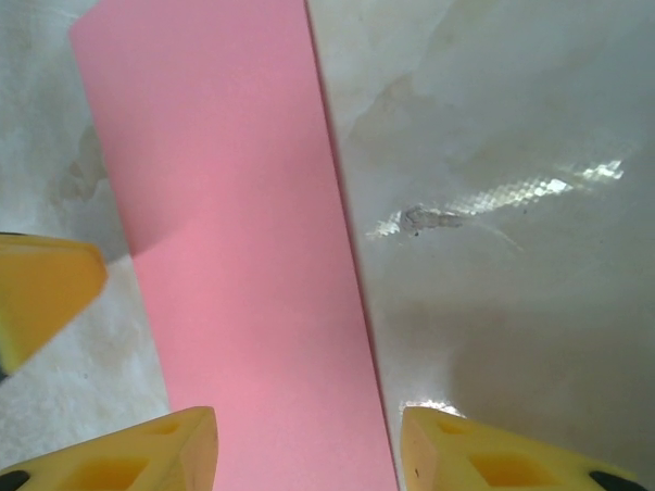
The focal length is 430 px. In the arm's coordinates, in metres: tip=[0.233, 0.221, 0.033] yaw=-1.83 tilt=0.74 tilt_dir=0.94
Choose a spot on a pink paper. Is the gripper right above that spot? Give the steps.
Pink paper: pixel (202, 87)
Spot straight below the gripper: (372, 385)
Gap right in the image ≈ -0.062 m
Gap up in the image ≈ 0.082 m
Image right, in the arm's axes = (cos(yaw), sin(yaw)) = (cos(-1.83), sin(-1.83)) = (-0.256, -0.967)
Image up, in the arm's axes = (-sin(yaw), cos(yaw)) = (0.967, -0.256)
Move = gap right · image right + gap up · image up = -0.062 · (-0.256, -0.967) + 0.082 · (0.967, -0.256) = (0.095, 0.039) m
Goal = tip + move = (0.233, 0.221) + (0.095, 0.039) = (0.328, 0.260) m
Distance to move = √(0.095² + 0.039²) = 0.103 m
Lined up (within 0.02 m)? 0.103 ≥ 0.02, so no
